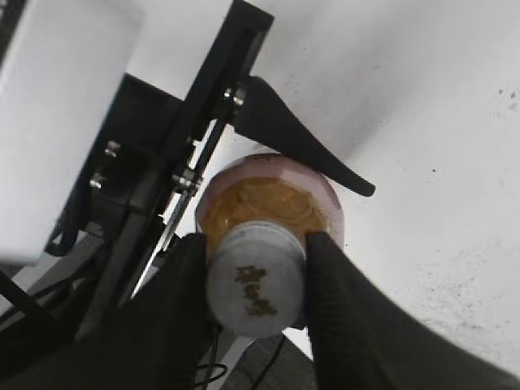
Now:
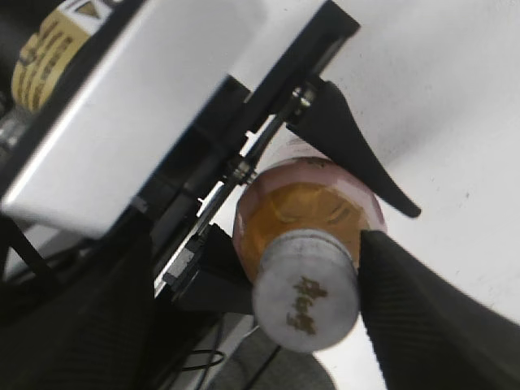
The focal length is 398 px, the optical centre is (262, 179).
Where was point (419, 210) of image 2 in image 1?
[373, 187]
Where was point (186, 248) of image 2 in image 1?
[153, 265]
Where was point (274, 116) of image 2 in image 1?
[215, 121]
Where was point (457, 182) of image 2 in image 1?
[421, 155]
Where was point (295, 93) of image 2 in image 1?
[227, 94]
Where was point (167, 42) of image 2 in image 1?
[56, 61]
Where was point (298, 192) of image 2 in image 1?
[245, 188]
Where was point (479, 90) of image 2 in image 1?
[423, 63]
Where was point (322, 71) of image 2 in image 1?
[251, 68]
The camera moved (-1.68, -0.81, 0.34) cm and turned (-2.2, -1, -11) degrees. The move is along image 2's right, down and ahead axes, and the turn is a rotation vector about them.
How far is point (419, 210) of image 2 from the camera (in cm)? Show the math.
Same point in image 1: (373, 187)
Lens distortion: small
Without the rotation = (373, 187) rotated by (2.2, 1, 11) degrees = (378, 194)
Disparity in x = 378 - 419 = -41 px
Pixels from centre = 378 - 262 = 116 px
Depth = (focal length × move right - pixels from centre × move ahead) / disparity = (398 × (-1.68) - 116 × 0.34) / (-41) = (-668.64 - 39.44) / (-41) = -708.08 / (-41) = 17.3 cm
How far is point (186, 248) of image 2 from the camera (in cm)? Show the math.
Same point in image 1: (153, 265)
Lens distortion: small
Without the rotation = (153, 265) rotated by (2.2, 1, 11) degrees = (148, 227)
Disparity in x = 148 - 186 = -38 px
Pixels from centre = 148 - 262 = -114 px
Depth = (focal length × move right - pixels from centre × move ahead) / disparity = (398 × (-1.68) - (-114) × 0.34) / (-38) = (-668.64 - (-38.76)) / (-38) = -629.88 / (-38) = 16.6 cm
